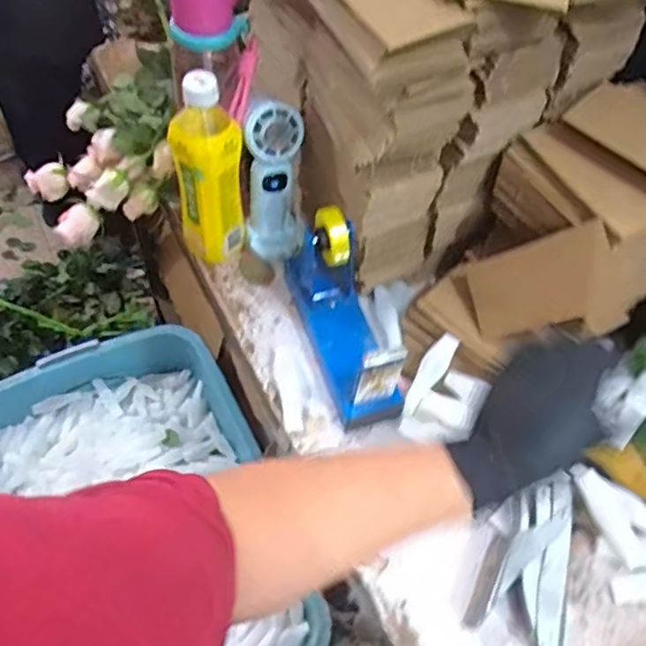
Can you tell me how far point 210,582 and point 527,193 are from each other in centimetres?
45.4

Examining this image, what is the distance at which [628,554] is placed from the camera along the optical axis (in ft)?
1.819

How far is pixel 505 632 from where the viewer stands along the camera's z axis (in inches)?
20.65

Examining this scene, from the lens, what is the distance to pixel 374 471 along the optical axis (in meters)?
0.391

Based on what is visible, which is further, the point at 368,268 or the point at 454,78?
the point at 368,268

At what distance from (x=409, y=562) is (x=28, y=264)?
6.313 feet

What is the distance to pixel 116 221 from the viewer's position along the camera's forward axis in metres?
1.956

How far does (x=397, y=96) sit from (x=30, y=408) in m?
1.048

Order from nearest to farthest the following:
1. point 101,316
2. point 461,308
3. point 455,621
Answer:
point 455,621 < point 461,308 < point 101,316

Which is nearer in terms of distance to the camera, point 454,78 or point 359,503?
point 359,503

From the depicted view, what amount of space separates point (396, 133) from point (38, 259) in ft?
6.236

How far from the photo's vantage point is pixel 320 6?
0.513 m

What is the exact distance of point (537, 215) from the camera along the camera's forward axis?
0.574 metres

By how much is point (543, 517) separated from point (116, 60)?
0.924 m

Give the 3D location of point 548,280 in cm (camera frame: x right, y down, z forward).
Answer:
(21.0, -4.0, 57.5)

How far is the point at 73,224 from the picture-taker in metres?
0.817

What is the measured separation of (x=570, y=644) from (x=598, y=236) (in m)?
0.350

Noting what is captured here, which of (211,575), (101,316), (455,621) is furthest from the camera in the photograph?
(101,316)

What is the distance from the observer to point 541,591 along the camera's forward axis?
0.528 metres

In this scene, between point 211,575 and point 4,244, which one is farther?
point 4,244

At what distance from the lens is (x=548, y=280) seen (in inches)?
22.65

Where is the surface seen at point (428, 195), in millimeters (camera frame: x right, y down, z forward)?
(104, -126, 609)

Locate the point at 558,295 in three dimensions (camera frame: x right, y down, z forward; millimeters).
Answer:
(219, -26, 574)
